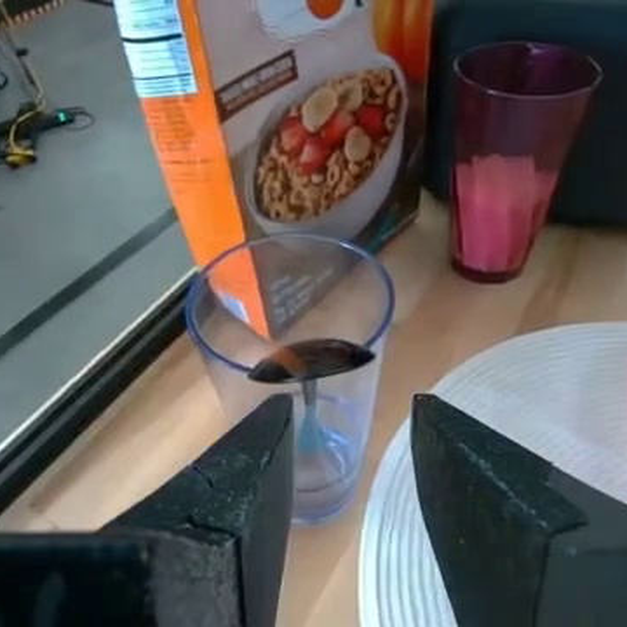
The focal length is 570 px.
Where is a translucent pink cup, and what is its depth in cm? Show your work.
Pixel: (528, 80)
Opposite edges: (522, 263), (528, 42)
Apparent size = sqrt((528 - 522)**2 + (263 - 42)**2) = 221 px
True size ~ 16.0 cm
Depth = focal length * true size / apparent size = 570 * 16.0 / 221 = 41.3 cm
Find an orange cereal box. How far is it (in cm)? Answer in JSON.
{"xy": [281, 80], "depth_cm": 32.9}
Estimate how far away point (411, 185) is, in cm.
48.3
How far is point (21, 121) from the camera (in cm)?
257.0
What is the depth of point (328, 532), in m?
0.32
